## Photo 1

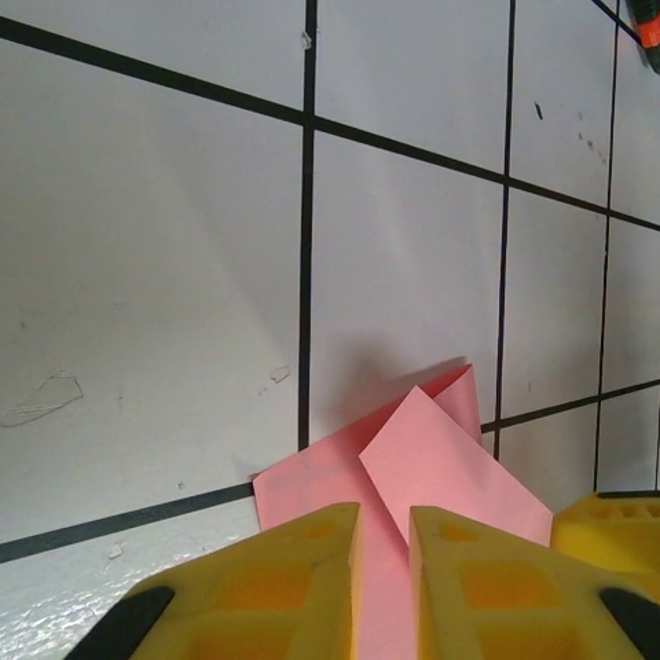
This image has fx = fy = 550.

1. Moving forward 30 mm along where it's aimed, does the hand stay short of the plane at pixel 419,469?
Yep.
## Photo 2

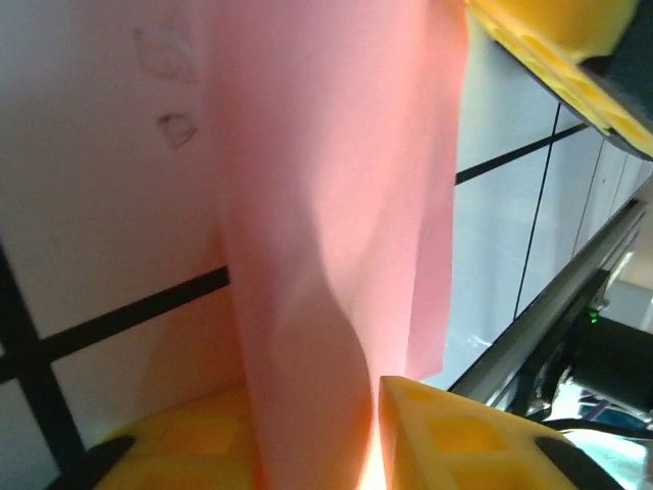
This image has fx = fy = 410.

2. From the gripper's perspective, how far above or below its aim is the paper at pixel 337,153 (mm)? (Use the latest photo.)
Up 53 mm.
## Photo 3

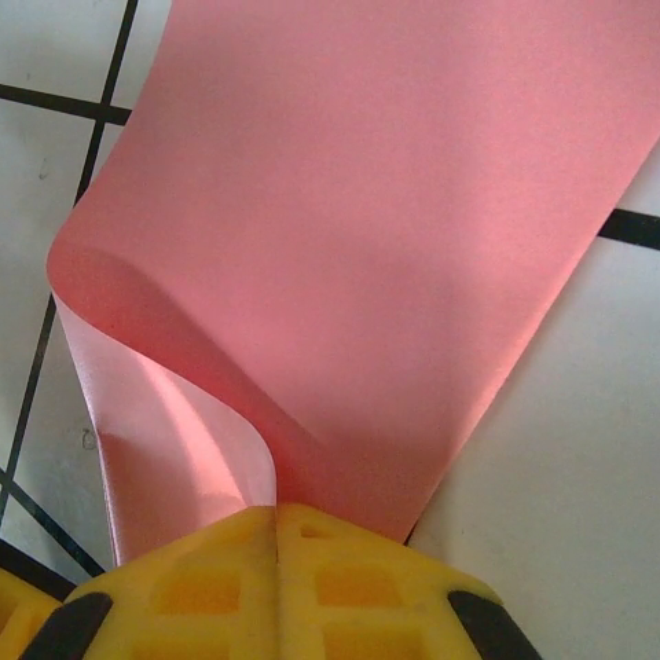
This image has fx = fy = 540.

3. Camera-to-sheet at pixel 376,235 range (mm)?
88 mm.
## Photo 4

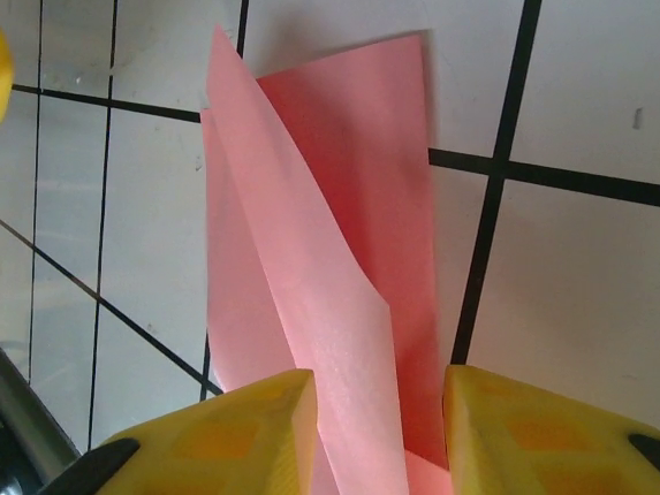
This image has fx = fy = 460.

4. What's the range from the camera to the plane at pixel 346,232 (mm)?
126 mm.
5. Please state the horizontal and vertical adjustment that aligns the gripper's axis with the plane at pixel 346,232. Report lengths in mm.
Left 8 mm; up 14 mm.
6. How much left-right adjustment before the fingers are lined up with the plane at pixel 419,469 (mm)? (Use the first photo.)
Right 12 mm.
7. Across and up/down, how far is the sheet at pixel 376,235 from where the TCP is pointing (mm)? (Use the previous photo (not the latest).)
Right 16 mm; up 48 mm.
